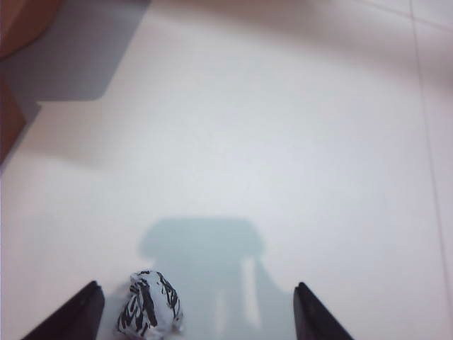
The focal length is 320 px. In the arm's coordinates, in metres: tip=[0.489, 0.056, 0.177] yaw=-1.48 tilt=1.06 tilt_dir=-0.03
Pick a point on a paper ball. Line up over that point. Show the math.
Paper ball: pixel (149, 305)
Where the gripper would land: (175, 319)
Offset right in the image ≈ -0.016 m
Offset up in the image ≈ 0.007 m
Image right, in the arm's axes = (cos(yaw), sin(yaw)) = (cos(-1.48), sin(-1.48)) = (0.091, -0.996)
Image up, in the arm's axes = (-sin(yaw), cos(yaw)) = (0.996, 0.091)
Move = offset right · image right + offset up · image up = -0.016 · (0.091, -0.996) + 0.007 · (0.996, 0.091) = (0.006, 0.017) m
New position = tip + move = (0.489, 0.056) + (0.006, 0.017) = (0.495, 0.073) m
Distance to move = √(0.006² + 0.017²) = 0.018 m
Already lined up (within 0.02 m)? 0.018 < 0.02, so yes
